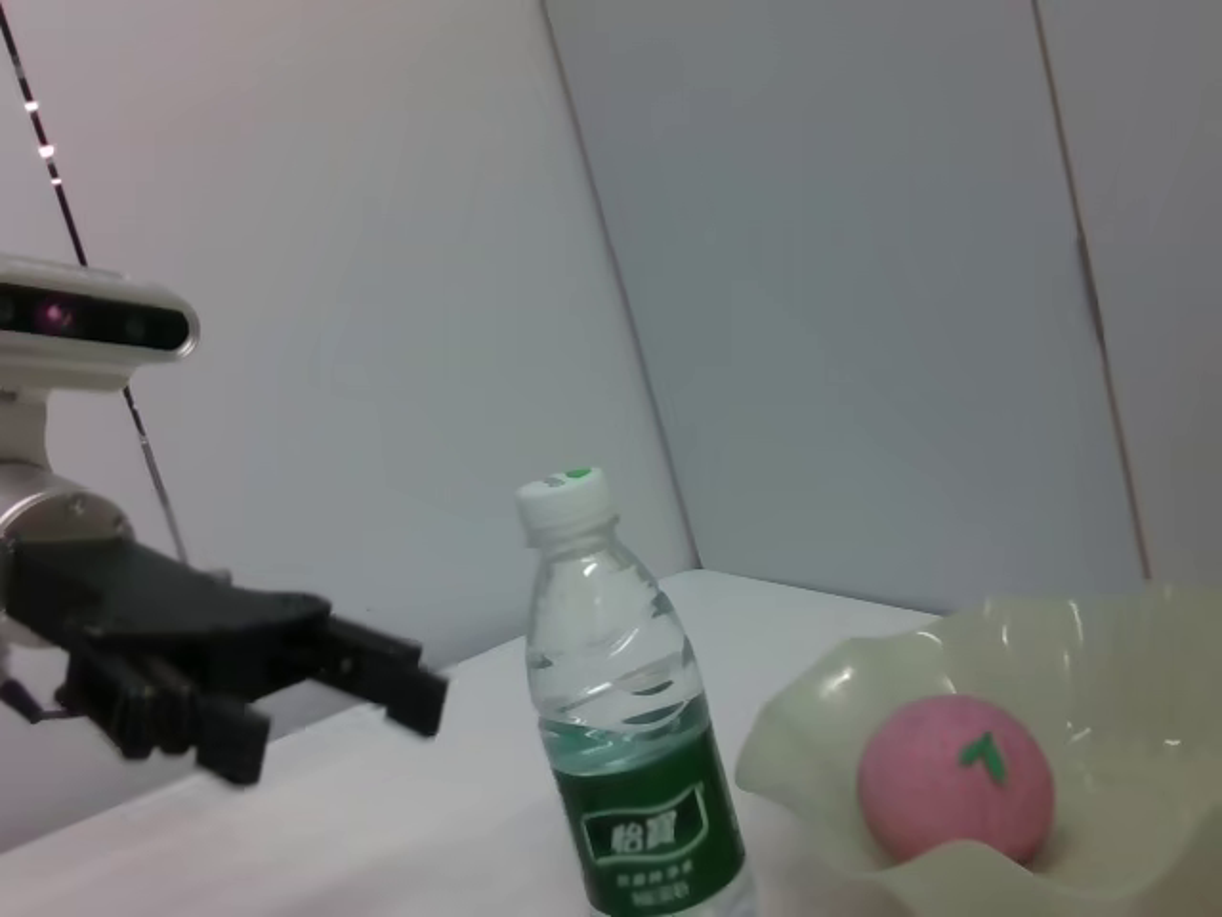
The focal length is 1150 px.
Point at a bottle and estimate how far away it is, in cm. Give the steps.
Position in the image: (621, 726)
Endpoints: (539, 725), (700, 684)
Apparent size = √((700 − 539)² + (725 − 684)²) = 166 px
Physical size ≈ 5.8 cm
Depth = focal length × physical size / apparent size = 1150 × 5.8 / 166 = 40.2 cm
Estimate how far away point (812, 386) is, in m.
0.719
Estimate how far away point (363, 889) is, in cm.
53.2
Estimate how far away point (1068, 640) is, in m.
0.496
